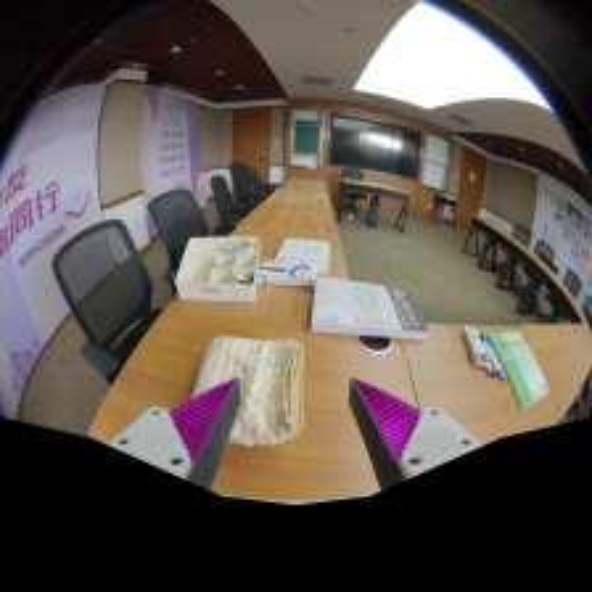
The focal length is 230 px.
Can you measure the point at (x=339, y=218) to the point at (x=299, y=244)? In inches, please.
They're about 129.0in apart.
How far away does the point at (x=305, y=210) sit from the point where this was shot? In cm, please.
About 142.4cm.
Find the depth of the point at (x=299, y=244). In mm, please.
The camera is 899mm from the point at (x=299, y=244).
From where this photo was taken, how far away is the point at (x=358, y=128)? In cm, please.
Estimated at 419.4cm.
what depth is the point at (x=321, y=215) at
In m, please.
Depth: 1.335m.
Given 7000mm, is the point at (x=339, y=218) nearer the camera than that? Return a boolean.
True
